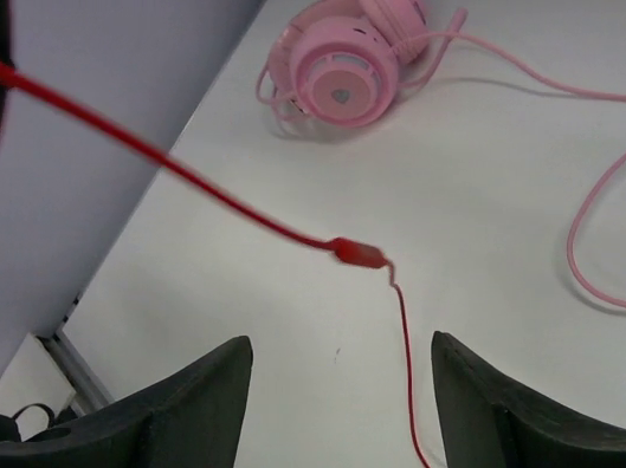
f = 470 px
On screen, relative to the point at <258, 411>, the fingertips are higher.
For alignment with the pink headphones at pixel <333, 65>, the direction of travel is left.
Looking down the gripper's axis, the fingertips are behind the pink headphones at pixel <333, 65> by 33.2 cm.
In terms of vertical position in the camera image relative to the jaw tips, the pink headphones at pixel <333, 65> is further up.
